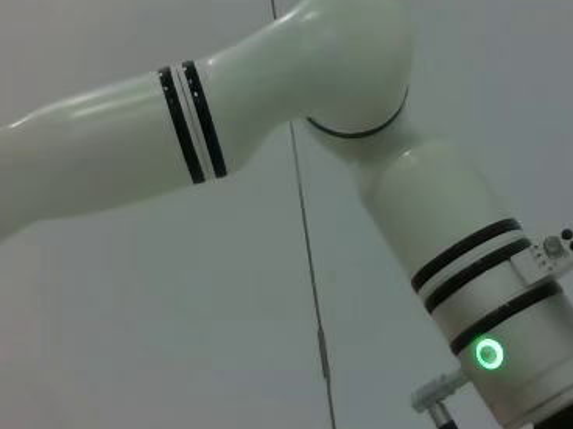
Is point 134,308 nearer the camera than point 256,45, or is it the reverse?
point 256,45

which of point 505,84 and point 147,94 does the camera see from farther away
point 505,84

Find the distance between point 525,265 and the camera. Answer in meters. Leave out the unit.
0.45

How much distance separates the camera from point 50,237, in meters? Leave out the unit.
0.81

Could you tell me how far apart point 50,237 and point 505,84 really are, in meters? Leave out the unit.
0.43

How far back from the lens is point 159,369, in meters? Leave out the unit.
0.83

